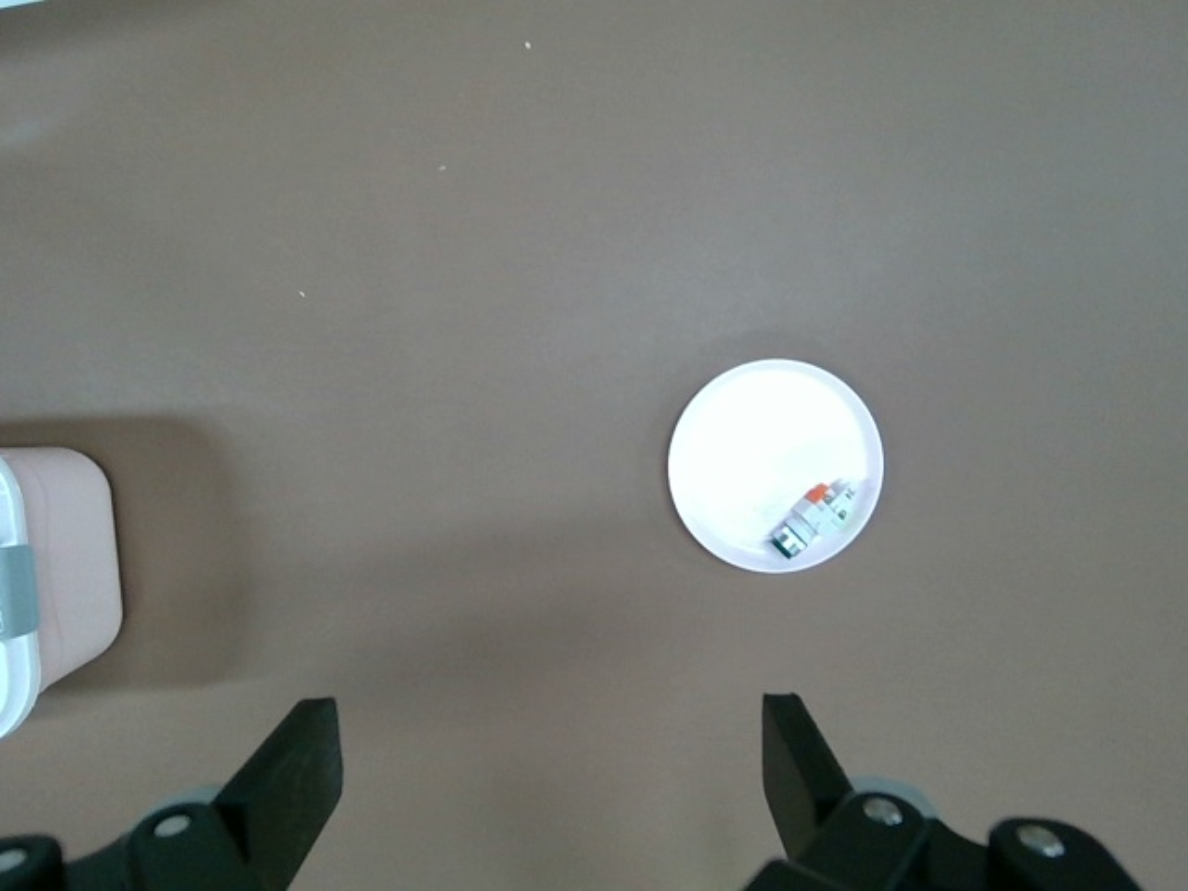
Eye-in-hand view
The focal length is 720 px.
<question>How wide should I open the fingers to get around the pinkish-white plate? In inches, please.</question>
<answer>7.4 inches.</answer>
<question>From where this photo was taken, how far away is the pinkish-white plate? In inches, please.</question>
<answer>24.8 inches.</answer>
